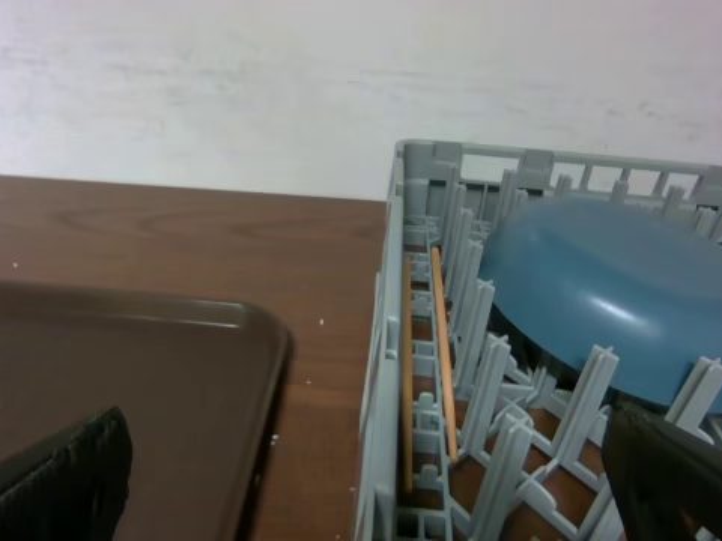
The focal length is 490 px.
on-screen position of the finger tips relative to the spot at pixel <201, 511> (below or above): Above.
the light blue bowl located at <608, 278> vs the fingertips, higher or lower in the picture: Higher.
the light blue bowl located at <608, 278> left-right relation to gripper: Right.
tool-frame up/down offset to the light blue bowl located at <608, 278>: 5 centimetres down.
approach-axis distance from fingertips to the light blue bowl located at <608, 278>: 18 centimetres.
